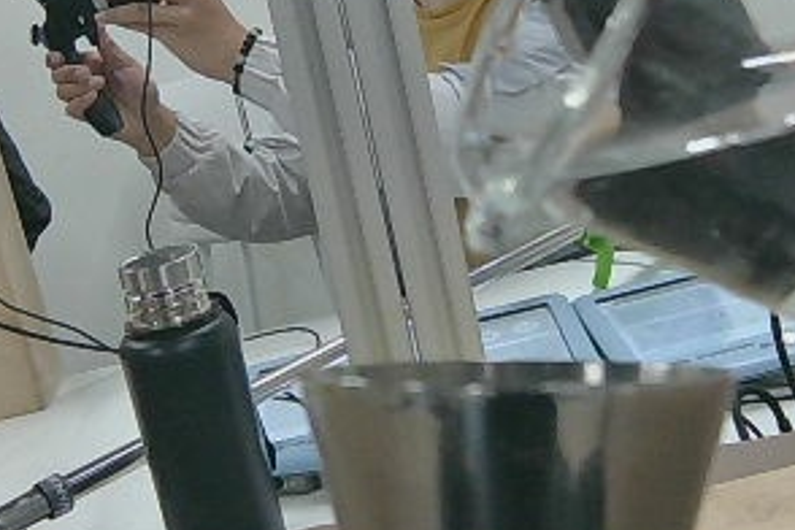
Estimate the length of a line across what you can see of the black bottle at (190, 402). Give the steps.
True size ≈ 6.4 cm
Edge pixels: (138, 416), (246, 388)
Size in pixels = √((246 − 138)² + (416 − 388)²) = 112 px
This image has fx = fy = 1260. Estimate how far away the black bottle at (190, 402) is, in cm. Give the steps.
Distance = focal length × true size / size in pixels = 1260 × 6.4 / 112 = 72.0 cm
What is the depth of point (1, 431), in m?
1.172
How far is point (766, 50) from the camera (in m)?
0.140
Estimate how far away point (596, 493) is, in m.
0.116
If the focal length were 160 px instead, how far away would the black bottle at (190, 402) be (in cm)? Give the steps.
Distance = focal length × true size / size in pixels = 160 × 6.4 / 112 = 9.1 cm
